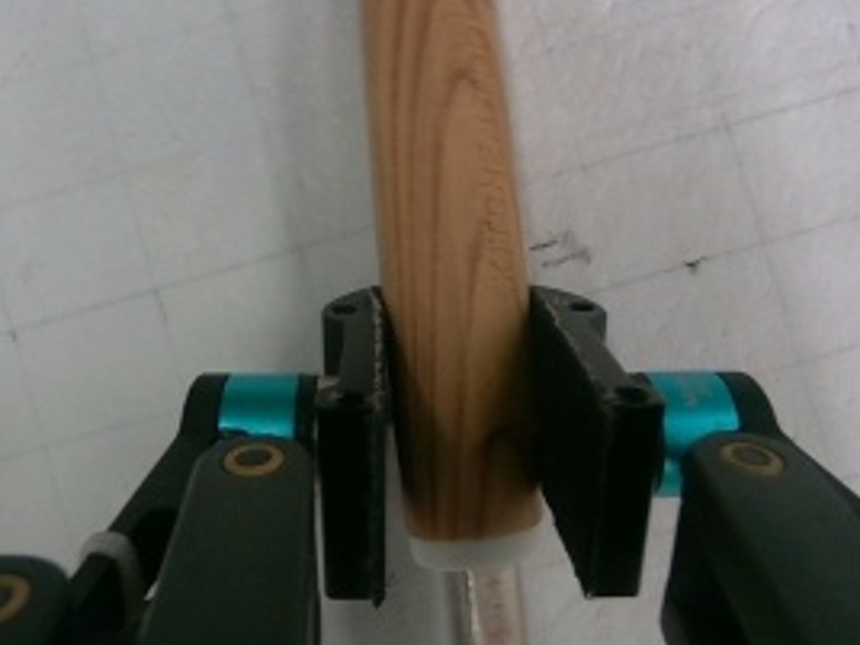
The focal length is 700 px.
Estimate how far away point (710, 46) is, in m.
0.111
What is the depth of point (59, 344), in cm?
11.1
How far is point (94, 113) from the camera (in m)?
0.112
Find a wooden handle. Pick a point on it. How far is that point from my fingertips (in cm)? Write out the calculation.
Where the fingertips would meet: at (439, 361), depth: about 11.2 cm
Wooden handle: at (447, 226), depth: about 8.5 cm
Forward = object depth - fingertip depth = 8.5 - 11.2 = -2.7 cm
Right of the fingertips: about -0.1 cm
Down from the fingertips: about -1.8 cm
Total distance = sqrt(forward^2 + right^2 + down^2) = sqrt((-2.7)^2 + (-0.1)^2 + (-1.8)^2) = 3.2 cm
